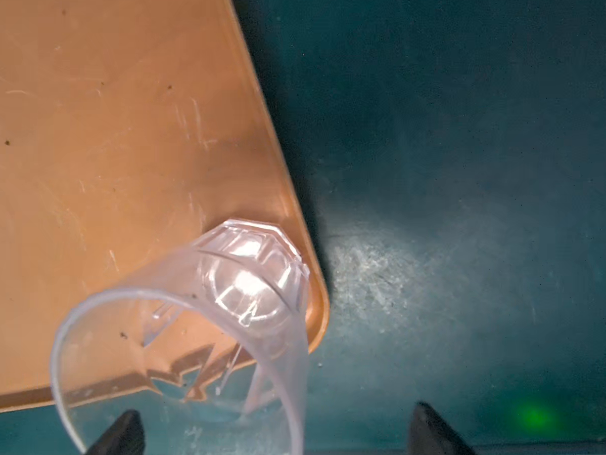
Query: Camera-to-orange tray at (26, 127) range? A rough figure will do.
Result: ~20 cm.
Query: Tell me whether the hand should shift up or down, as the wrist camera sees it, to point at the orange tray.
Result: Up.
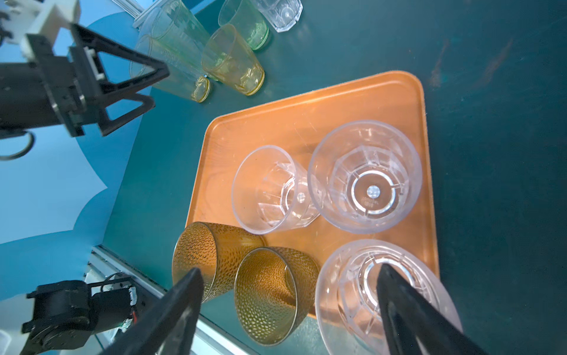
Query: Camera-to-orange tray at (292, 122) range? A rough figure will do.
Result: ~32 cm.
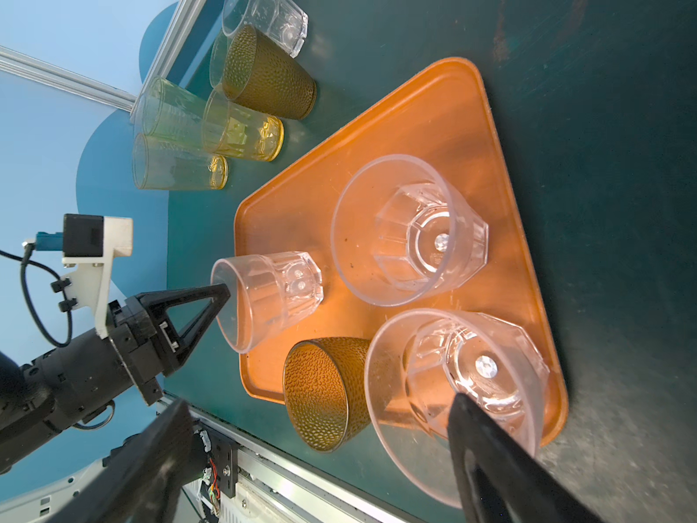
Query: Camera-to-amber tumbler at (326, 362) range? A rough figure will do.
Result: ~23 cm.
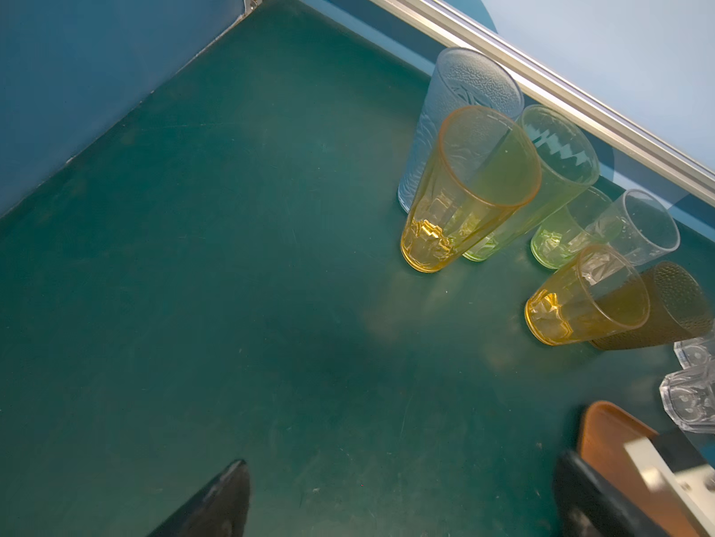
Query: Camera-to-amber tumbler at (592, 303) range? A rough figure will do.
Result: ~27 cm.
